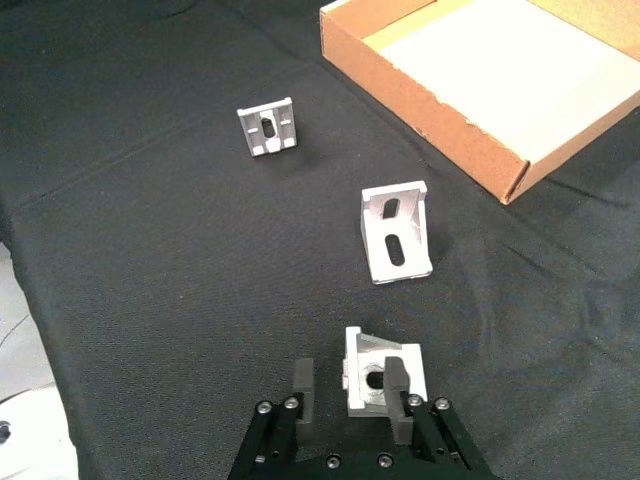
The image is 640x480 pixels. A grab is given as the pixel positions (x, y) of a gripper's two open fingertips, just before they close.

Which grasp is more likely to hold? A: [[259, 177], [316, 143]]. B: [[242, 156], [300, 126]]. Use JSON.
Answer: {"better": "B", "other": "slips"}

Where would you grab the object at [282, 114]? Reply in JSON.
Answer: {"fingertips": [[226, 149], [316, 131]]}

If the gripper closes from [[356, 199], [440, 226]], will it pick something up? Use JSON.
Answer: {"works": true}

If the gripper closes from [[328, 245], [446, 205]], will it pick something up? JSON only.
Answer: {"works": true}

